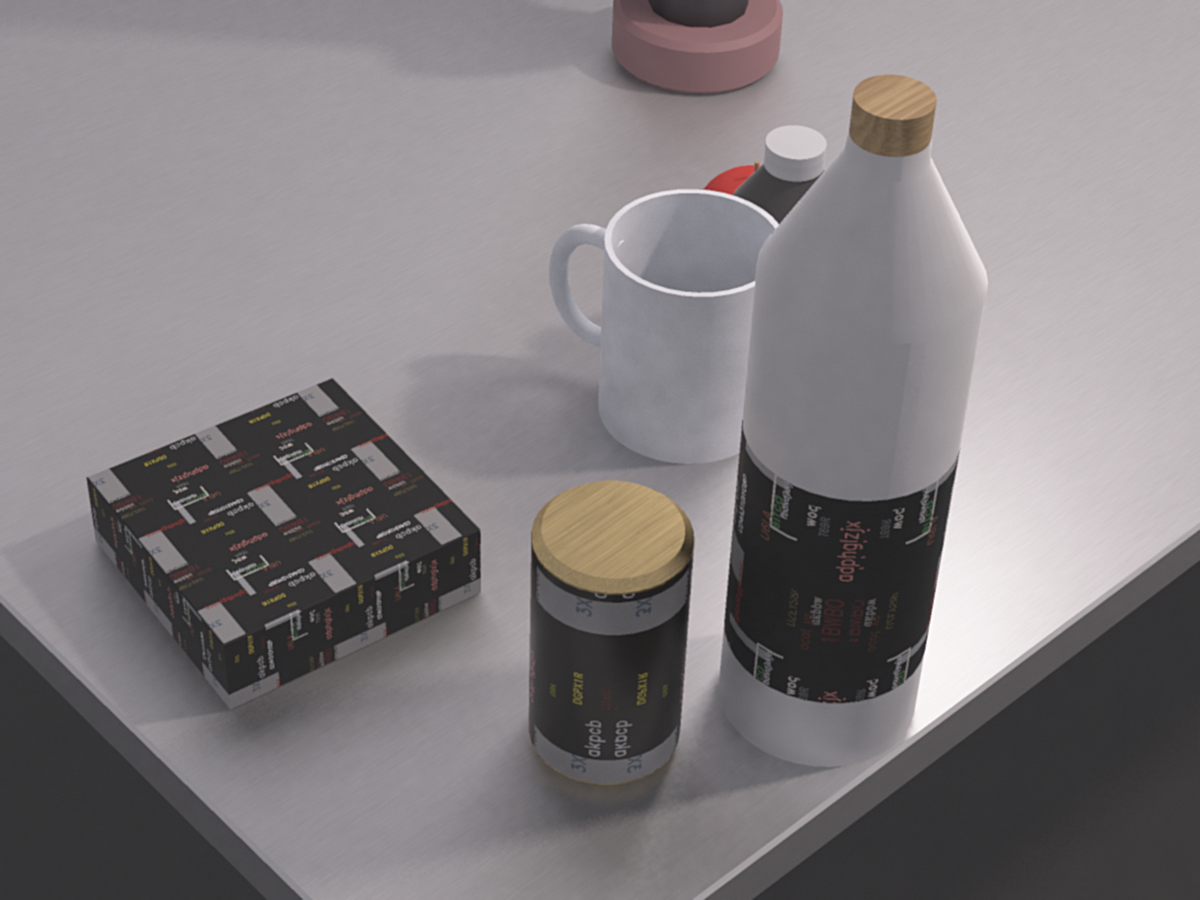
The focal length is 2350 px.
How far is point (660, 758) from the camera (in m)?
1.00
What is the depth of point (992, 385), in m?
1.22
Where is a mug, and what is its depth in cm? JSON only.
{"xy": [670, 334], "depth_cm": 111.0}
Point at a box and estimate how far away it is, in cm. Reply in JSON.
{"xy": [284, 539], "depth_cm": 105.2}
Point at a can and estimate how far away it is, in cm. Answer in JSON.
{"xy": [608, 630], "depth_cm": 93.6}
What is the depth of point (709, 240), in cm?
117.4
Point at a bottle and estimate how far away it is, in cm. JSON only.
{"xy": [850, 442], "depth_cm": 89.3}
